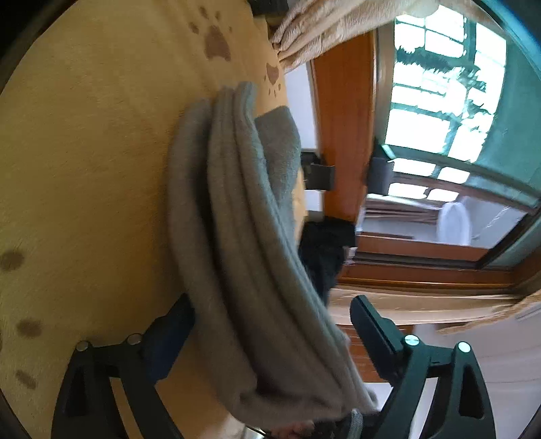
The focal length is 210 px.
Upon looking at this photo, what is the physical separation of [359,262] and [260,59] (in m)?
1.080

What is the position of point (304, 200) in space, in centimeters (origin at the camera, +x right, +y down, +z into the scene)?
(8.7, -10.3, 56.3)

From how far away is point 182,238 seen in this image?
9.3 centimetres

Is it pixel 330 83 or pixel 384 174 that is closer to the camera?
pixel 330 83

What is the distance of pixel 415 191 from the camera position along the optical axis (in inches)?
86.44

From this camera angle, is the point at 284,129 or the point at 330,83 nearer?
the point at 284,129

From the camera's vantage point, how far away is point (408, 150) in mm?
481

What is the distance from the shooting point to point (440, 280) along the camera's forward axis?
91.0 centimetres

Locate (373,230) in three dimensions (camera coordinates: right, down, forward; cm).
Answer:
(124.7, -8.4, 236.9)

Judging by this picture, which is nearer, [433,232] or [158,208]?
[158,208]

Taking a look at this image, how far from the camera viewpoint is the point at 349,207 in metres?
0.571

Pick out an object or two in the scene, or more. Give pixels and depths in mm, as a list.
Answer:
- grey garment (243, 236): 93 mm

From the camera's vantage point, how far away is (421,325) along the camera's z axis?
72.97 inches

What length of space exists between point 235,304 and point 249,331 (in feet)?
0.050

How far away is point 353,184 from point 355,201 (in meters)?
0.067

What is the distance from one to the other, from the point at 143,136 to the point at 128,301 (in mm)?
77

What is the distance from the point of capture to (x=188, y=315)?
0.299 ft

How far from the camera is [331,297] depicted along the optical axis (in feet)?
3.720
